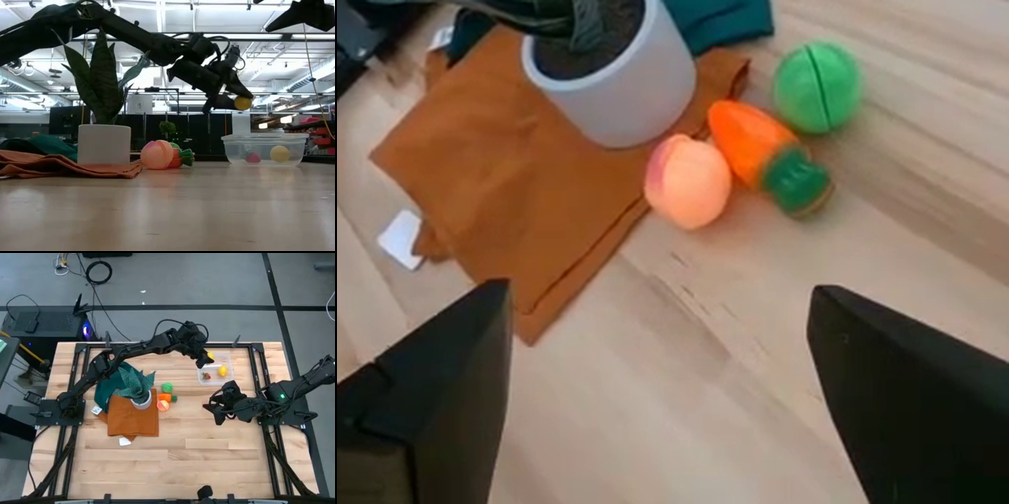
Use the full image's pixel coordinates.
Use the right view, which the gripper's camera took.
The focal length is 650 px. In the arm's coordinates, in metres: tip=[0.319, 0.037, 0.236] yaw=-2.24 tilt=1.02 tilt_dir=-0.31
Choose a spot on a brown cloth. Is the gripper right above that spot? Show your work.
Brown cloth: pixel (518, 186)
Where the gripper would land: (883, 493)
Gap right in the picture ≈ -0.197 m
Gap up in the picture ≈ 0.212 m
Picture right, in the arm's axes = (cos(yaw), sin(yaw)) = (cos(-2.24), sin(-2.24)) = (-0.620, -0.784)
Picture up, in the arm's axes = (-sin(yaw), cos(yaw)) = (0.784, -0.620)
Move = gap right × picture right + gap up × picture up = -0.197 × (-0.620, -0.784) + 0.212 × (0.784, -0.620) = (0.288, 0.023) m
Target = tip + move = (0.319, 0.037) + (0.288, 0.023) = (0.607, 0.060) m
Length of the move = √(0.288² + 0.023²) = 0.289 m
Lined up (within 0.02 m)? 0.289 ≥ 0.02, so no
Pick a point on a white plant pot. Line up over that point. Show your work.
White plant pot: pixel (608, 58)
Where the gripper would land: (883, 493)
Gap right in the picture ≈ -0.094 m
Gap up in the picture ≈ 0.240 m
Picture right, in the arm's axes = (cos(yaw), sin(yaw)) = (cos(-2.24), sin(-2.24)) = (-0.620, -0.784)
Picture up, in the arm's axes = (-sin(yaw), cos(yaw)) = (0.784, -0.620)
Move = gap right × picture right + gap up × picture up = -0.094 × (-0.620, -0.784) + 0.240 × (0.784, -0.620) = (0.246, -0.075) m
Target = tip + move = (0.319, 0.037) + (0.246, -0.075) = (0.565, -0.038) m
Length of the move = √(0.246² + (-0.075)²) = 0.257 m
Lined up before the move (within 0.02 m)? 0.257 ≥ 0.02, so no
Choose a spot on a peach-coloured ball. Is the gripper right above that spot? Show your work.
Peach-coloured ball: pixel (687, 179)
Where the gripper would land: (883, 493)
Gap right in the picture ≈ -0.062 m
Gap up in the picture ≈ 0.160 m
Picture right, in the arm's axes = (cos(yaw), sin(yaw)) = (cos(-2.24), sin(-2.24)) = (-0.620, -0.784)
Picture up, in the arm's axes = (-sin(yaw), cos(yaw)) = (0.784, -0.620)
Move = gap right × picture right + gap up × picture up = -0.062 × (-0.620, -0.784) + 0.160 × (0.784, -0.620) = (0.164, -0.051) m
Target = tip + move = (0.319, 0.037) + (0.164, -0.051) = (0.483, -0.014) m
Length of the move = √(0.164² + (-0.051)²) = 0.172 m
Lined up (within 0.02 m)? 0.172 ≥ 0.02, so no
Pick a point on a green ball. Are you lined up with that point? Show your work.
Green ball: pixel (817, 85)
Where the gripper would land: (883, 493)
Gap right in the picture ≈ 0.016 m (measured parallel to the ground, though from here the point appears left of the landing spot)
Gap up in the picture ≈ 0.199 m
Picture right, in the arm's axes = (cos(yaw), sin(yaw)) = (cos(-2.24), sin(-2.24)) = (-0.620, -0.784)
Picture up, in the arm's axes = (-sin(yaw), cos(yaw)) = (0.784, -0.620)
Move = gap right × picture right + gap up × picture up = 0.016 × (-0.620, -0.784) + 0.199 × (0.784, -0.620) = (0.146, -0.136) m
Target = tip + move = (0.319, 0.037) + (0.146, -0.136) = (0.465, -0.099) m
Length of the move = √(0.146² + (-0.136)²) = 0.200 m
Lined up (within 0.02 m)? 0.200 ≥ 0.02, so no
